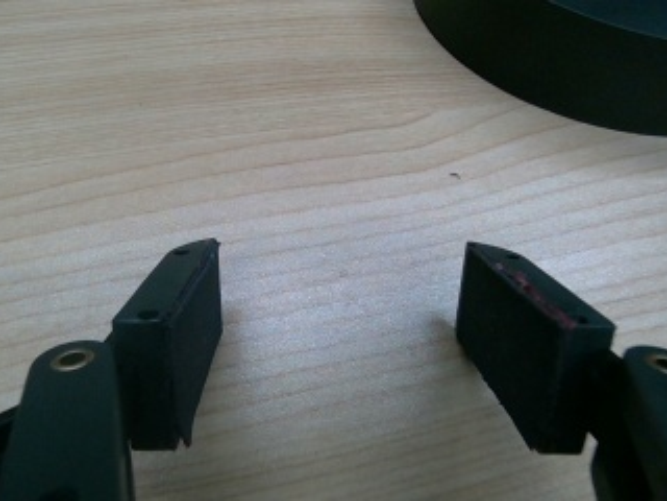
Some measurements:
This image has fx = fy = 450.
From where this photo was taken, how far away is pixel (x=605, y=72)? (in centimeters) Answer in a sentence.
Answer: Pixel (x=605, y=72) sits about 13.4 centimeters away.
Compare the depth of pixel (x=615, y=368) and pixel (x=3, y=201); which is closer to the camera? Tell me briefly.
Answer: Going with pixel (x=615, y=368).
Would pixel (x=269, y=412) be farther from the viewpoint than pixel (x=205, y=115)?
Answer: no
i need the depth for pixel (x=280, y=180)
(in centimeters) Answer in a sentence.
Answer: I'd say 12.9 centimeters.
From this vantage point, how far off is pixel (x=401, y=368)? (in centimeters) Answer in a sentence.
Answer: That's 10.4 centimeters.
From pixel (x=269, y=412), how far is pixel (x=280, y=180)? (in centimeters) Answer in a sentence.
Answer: I get 6.3 centimeters.
